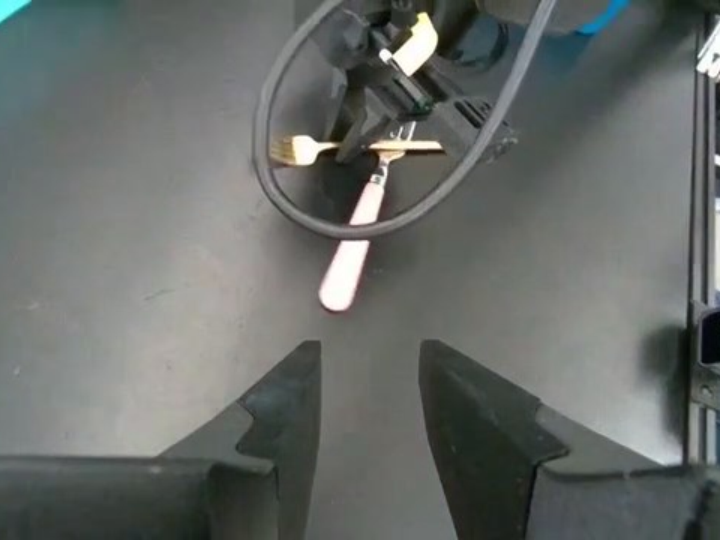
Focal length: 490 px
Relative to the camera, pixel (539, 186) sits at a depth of forty centimetres.
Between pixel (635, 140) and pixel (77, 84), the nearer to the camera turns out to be pixel (77, 84).
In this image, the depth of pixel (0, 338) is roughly twenty-six centimetres.
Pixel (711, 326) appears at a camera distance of thirty-five centimetres.
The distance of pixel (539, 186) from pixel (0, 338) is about thirty-nine centimetres.
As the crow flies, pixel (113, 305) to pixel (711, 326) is thirty-nine centimetres.
